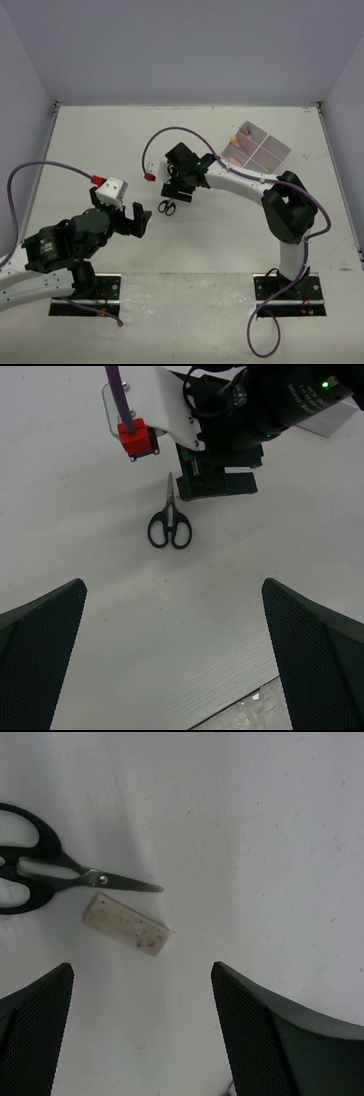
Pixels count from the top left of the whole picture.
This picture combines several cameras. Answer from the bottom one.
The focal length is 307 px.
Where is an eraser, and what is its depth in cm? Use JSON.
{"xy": [126, 923], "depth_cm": 18.7}
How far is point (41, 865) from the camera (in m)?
0.166
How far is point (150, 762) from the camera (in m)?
0.163
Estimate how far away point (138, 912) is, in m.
0.193
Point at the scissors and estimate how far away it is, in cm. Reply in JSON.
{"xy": [45, 864], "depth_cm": 16.7}
